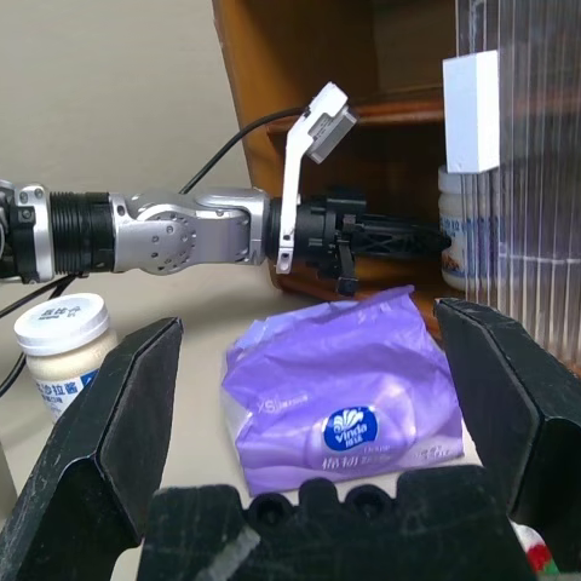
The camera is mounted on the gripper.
In this picture, the blue-printed label at (352, 426) is positioned, with respect to the white bottle at (64, 333), to the right.
The blue-printed label at (352, 426) is the target; the vertical direction the white bottle at (64, 333) needs to travel in the image is down.
